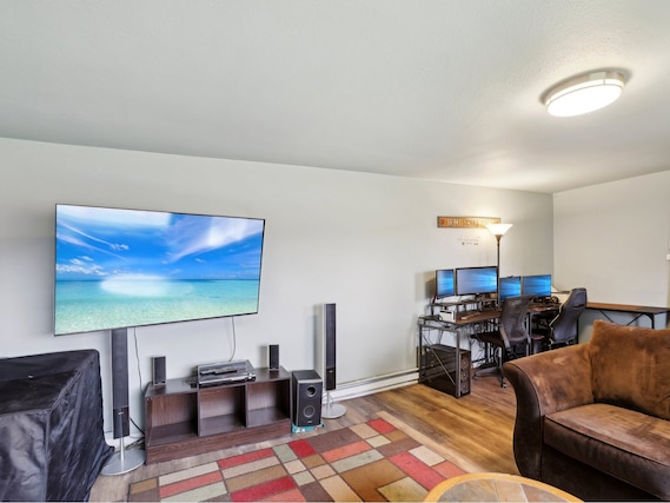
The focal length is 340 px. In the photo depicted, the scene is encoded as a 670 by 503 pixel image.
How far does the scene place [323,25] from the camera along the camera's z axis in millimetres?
1304

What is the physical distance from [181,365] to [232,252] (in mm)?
1020

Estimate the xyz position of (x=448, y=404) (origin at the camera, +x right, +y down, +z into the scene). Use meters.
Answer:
(1.07, 1.46, 3.28)

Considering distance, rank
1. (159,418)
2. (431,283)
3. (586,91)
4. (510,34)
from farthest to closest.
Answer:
(431,283) → (159,418) → (586,91) → (510,34)

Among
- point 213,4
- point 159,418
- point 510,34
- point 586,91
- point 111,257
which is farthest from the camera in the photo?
point 159,418

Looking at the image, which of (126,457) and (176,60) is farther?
(126,457)

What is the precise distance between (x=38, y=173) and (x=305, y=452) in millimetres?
2756

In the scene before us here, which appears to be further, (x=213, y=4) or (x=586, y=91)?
(x=586, y=91)

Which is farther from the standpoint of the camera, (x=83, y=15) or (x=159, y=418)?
(x=159, y=418)

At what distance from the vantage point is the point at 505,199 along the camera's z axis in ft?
15.6

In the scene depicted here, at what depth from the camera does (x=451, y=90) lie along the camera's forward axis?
1.85m

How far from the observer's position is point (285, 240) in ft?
10.4

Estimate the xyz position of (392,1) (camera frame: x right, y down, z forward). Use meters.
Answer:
(0.20, -0.88, 1.20)

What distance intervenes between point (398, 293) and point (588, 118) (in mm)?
2254

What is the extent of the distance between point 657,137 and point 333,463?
3.48m

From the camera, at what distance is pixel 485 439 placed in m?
2.62

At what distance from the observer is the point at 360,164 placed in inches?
129

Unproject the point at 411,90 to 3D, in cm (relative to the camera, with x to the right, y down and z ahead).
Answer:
(41, -87, 184)

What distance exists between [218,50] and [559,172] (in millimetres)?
3841

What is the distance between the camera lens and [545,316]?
4580 millimetres

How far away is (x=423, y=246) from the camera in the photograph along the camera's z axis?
158 inches

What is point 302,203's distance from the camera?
3260mm

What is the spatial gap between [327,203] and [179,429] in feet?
7.61
